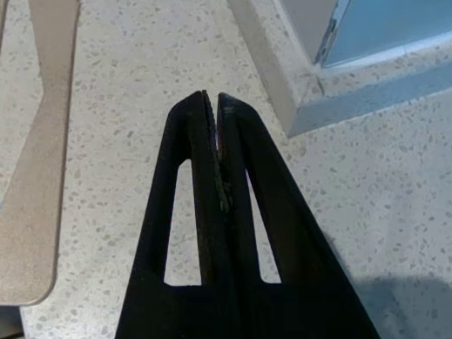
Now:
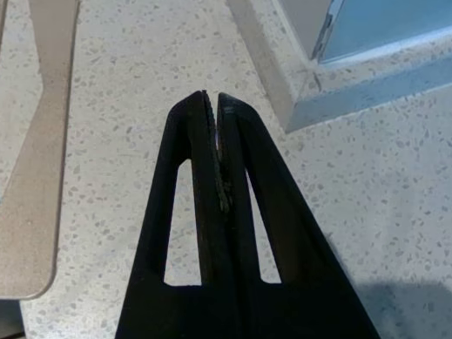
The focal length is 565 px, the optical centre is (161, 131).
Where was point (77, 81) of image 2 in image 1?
[78, 84]
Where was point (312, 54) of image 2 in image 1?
[315, 58]
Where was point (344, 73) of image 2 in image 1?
[347, 78]
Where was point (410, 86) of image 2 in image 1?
[414, 90]
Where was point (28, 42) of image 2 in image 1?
[28, 44]
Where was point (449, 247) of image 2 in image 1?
out of view
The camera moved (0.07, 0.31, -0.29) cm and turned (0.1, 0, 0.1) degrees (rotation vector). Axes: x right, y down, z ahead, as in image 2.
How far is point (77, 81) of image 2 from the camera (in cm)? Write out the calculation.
In image 1: (78, 84)
Lens distortion: small
With the camera's turn undone = (78, 84) rotated by (-0.1, 0, -0.1) degrees = (78, 85)
Disparity in y = 85 − 81 = 4 px, too small to triangulate
Depth ≈ 34.9 cm
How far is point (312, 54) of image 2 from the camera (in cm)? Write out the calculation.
In image 1: (315, 58)
Lens distortion: small
With the camera's turn undone = (315, 58) rotated by (-0.1, 0, -0.1) degrees = (315, 59)
Disparity in y = 59 − 54 = 5 px, too small to triangulate
Depth ≈ 30.0 cm
